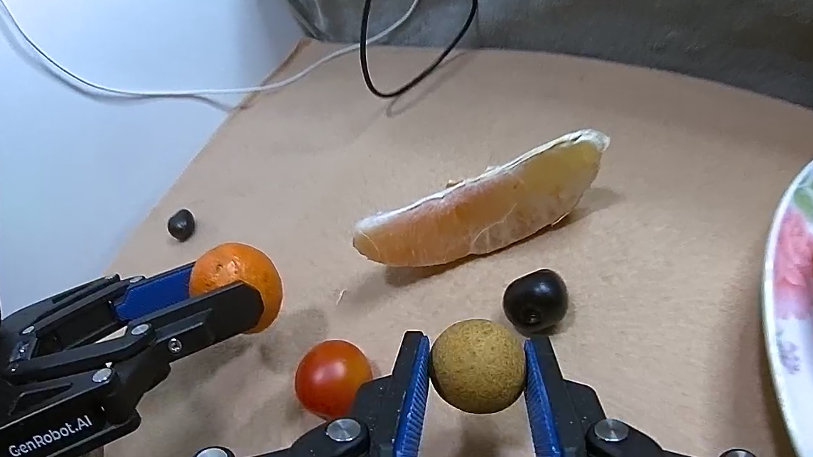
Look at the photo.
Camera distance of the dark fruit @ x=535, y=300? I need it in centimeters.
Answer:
I'd estimate 15.2 cm.
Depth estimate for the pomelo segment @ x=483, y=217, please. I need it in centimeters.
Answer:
It's 18.1 cm away.
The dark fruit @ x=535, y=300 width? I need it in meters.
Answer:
That'd be about 0.024 m.
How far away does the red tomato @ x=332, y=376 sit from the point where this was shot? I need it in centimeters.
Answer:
15.1 cm from the camera.
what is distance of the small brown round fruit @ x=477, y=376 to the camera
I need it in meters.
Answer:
0.103 m or so.
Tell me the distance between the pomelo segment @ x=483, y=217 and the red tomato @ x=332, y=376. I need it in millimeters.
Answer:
About 88 mm, straight-line.
